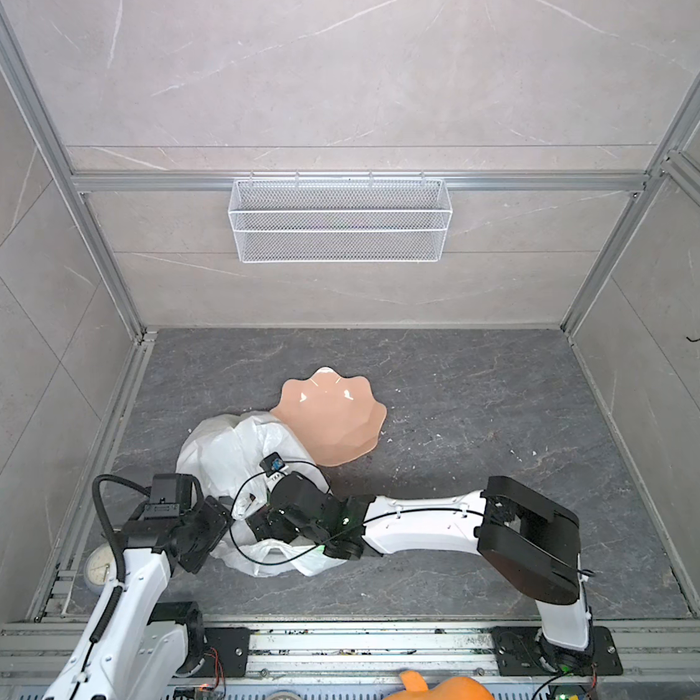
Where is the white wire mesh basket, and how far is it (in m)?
(397, 225), 0.897 m
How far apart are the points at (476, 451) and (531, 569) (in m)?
0.545
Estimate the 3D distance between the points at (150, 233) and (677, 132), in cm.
109.4
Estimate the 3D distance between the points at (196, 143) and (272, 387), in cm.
54.4
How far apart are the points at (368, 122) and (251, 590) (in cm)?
89.1
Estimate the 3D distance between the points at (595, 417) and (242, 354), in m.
0.871
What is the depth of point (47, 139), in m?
0.847
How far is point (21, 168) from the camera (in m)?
0.822
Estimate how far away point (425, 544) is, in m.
0.574
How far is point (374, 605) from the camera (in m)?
0.800
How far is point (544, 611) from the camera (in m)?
0.586
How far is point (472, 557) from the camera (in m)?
0.854
